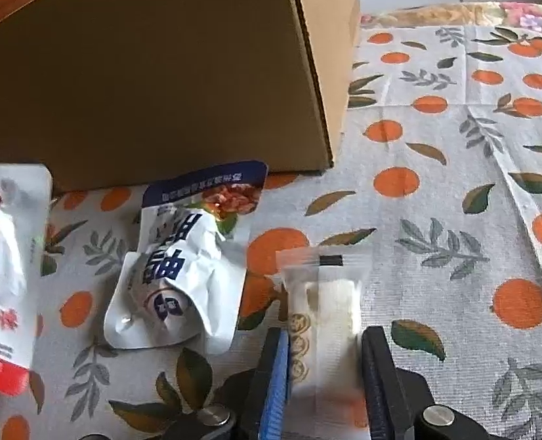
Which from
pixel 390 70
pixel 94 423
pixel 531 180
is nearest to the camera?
pixel 94 423

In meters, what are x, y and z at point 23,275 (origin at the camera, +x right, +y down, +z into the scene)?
(-0.097, 0.020, 0.135)

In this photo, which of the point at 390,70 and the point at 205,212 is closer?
the point at 205,212

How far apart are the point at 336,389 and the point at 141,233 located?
0.12 m

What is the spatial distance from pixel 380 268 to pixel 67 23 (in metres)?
0.17

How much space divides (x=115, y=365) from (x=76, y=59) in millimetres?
138

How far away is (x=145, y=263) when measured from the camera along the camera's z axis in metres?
0.15

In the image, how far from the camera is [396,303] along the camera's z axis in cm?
13.3

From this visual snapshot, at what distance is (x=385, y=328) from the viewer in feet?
0.42

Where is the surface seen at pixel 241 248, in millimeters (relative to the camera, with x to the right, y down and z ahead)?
(-12, 12, 164)

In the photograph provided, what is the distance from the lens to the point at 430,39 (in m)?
0.27

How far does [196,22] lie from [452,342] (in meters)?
0.15

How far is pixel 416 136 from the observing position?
194 mm

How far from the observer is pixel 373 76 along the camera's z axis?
24.8 cm

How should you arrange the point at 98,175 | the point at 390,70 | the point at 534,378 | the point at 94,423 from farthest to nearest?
1. the point at 390,70
2. the point at 98,175
3. the point at 94,423
4. the point at 534,378

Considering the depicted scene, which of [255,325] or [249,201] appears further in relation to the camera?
[249,201]

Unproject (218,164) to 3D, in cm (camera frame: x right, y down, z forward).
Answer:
(-2.6, -2.8, 20.1)

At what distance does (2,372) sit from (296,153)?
159 mm

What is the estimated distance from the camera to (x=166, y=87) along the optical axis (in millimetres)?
171

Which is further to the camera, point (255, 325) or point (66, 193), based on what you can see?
point (66, 193)

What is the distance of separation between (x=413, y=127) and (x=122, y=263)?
163mm

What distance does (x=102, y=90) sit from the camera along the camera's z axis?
7.03 inches

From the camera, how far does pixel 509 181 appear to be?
0.513 ft
